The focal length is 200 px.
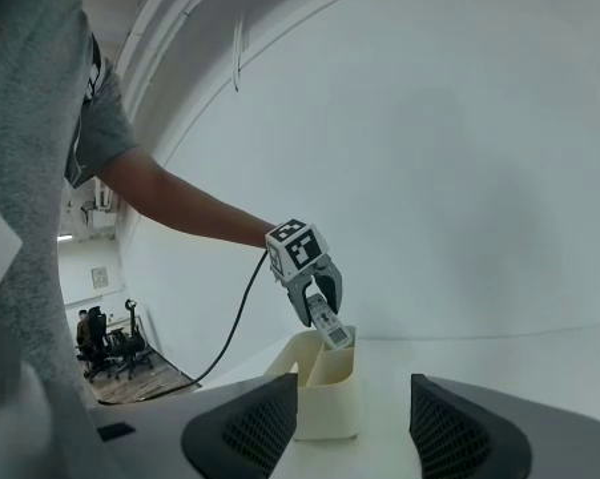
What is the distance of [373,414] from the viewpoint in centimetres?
25.7

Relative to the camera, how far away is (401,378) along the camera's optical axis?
0.328m

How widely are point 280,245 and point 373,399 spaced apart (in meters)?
0.337

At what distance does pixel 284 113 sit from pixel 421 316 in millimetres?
870

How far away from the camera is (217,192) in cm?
109.6

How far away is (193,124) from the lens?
1338mm

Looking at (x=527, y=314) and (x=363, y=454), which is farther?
(x=527, y=314)

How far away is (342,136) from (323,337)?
582 mm

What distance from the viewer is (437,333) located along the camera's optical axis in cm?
42.6

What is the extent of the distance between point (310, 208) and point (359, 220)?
0.186 m

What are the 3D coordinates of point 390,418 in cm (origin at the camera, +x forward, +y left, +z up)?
(23.3, -13.8, -29.9)

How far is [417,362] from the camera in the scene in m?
0.361

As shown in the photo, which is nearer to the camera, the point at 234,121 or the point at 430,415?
the point at 430,415

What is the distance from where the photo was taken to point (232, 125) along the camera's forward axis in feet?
3.307

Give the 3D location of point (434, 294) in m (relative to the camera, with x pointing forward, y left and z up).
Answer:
(0.438, -0.350, -0.138)

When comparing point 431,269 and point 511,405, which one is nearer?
point 511,405

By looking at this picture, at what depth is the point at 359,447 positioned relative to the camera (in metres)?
0.195

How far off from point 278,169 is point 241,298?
2.072 feet

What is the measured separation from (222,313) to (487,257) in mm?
1276

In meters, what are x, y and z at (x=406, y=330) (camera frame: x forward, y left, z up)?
(0.484, -0.300, -0.259)

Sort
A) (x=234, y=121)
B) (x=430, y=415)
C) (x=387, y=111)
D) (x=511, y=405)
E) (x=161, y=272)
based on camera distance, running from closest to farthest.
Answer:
1. (x=511, y=405)
2. (x=430, y=415)
3. (x=387, y=111)
4. (x=234, y=121)
5. (x=161, y=272)

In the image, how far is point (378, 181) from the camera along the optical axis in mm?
540

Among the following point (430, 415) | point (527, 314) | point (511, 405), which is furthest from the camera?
point (527, 314)
